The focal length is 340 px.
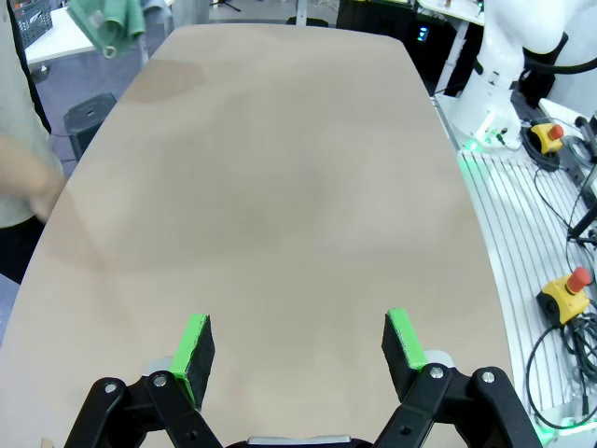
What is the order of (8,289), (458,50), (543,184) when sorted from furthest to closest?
(458,50) > (8,289) > (543,184)

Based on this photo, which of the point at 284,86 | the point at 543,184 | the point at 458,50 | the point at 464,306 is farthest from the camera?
the point at 458,50

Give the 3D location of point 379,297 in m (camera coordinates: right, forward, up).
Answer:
(0.089, 0.354, -0.073)

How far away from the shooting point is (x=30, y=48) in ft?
2.480

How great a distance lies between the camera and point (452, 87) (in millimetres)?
1950

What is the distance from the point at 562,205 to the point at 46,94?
327.6 cm

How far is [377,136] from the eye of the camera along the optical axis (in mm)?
512

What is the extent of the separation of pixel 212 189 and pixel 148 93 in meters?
0.290

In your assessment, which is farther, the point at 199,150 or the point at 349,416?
the point at 199,150

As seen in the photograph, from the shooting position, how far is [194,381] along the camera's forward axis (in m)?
0.107

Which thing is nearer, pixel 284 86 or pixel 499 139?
pixel 284 86

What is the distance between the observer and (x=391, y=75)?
64.2cm

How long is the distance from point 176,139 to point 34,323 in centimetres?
32.7

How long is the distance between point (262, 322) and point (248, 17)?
3.307 m

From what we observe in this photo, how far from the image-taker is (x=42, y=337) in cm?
28.9

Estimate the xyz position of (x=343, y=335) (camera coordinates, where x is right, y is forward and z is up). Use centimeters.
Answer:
(4.7, 32.7, -10.6)

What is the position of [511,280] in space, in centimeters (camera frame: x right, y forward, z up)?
(39.8, 53.5, -9.4)

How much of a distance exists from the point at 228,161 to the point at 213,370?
0.278 metres

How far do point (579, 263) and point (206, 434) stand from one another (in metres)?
0.828

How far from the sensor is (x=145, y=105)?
20.88 inches

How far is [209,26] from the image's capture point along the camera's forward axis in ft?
2.458

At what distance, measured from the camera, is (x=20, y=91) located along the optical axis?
39.3cm

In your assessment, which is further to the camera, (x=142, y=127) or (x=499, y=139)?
(x=499, y=139)
